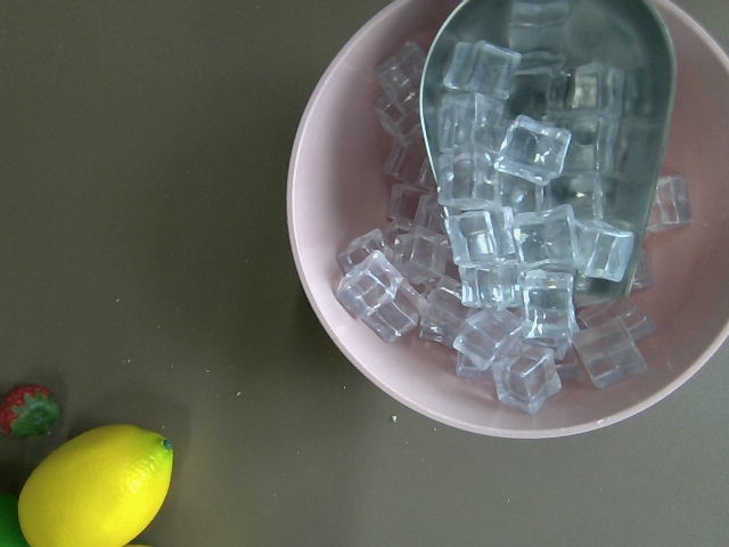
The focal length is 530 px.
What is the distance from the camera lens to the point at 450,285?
26.3 centimetres

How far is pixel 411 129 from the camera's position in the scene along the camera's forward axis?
0.903ft

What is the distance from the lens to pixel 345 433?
33.1 cm

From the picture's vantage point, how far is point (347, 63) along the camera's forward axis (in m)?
0.231

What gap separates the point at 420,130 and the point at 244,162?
4.73 inches

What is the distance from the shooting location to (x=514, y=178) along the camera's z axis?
0.761ft

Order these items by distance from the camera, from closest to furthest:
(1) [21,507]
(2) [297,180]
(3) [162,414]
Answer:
(2) [297,180]
(1) [21,507]
(3) [162,414]

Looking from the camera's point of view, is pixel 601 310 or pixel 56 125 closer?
pixel 601 310

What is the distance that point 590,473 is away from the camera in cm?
31.9

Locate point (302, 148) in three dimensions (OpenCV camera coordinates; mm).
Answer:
(-28, -54, 230)

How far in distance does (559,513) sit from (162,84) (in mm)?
364

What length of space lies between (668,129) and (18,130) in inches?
14.70

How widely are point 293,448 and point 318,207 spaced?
16.5 cm

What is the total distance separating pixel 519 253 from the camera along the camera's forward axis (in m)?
0.233

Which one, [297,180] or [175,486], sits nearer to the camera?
[297,180]

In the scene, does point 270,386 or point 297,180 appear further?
point 270,386

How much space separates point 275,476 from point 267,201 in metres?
0.175

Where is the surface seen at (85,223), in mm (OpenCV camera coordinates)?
(-181, -31, 341)

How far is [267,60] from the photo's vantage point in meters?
0.328

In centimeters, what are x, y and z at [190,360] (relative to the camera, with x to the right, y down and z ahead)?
(-11.2, 5.7, 33.8)

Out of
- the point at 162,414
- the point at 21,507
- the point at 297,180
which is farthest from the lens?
the point at 162,414

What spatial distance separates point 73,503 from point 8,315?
14.1 centimetres

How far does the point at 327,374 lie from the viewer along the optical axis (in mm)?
331
